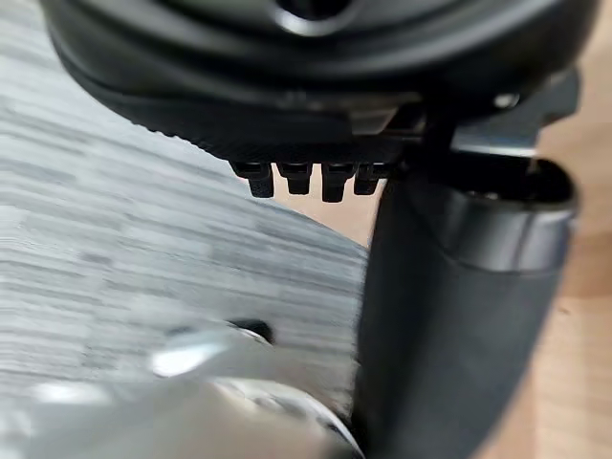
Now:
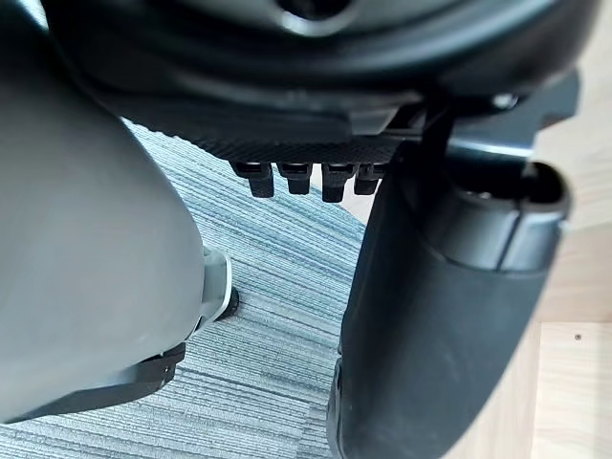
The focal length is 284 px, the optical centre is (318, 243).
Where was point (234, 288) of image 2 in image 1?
[264, 320]
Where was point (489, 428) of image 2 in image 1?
hidden
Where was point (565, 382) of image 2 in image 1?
[558, 353]
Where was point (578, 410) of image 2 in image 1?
[570, 377]
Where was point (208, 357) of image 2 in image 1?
hidden
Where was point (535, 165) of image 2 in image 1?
on the gripper
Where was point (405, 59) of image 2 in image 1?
on the gripper
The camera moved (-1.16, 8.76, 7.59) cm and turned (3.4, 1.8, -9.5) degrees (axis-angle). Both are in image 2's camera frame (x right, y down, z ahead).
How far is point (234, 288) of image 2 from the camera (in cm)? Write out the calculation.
In image 1: (264, 320)
Lens distortion: small
Corrected for the turn = (264, 320) rotated by (-3.4, -1.8, 9.5) degrees = (240, 328)
Disparity in y = 328 - 288 = 40 px
Pixels from centre = 328 - 243 = 85 px
Depth = (focal length · move down - pixels from centre · move ahead) / disparity = (284 · 8.76 - 85 · 7.59) / 40 = (2487.84 - 645.15) / 40 = 1842.69 / 40 = 46.1 cm
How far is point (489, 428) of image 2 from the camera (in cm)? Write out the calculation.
In image 1: hidden, so can't triangulate
Estimated depth ≈ 50.3 cm
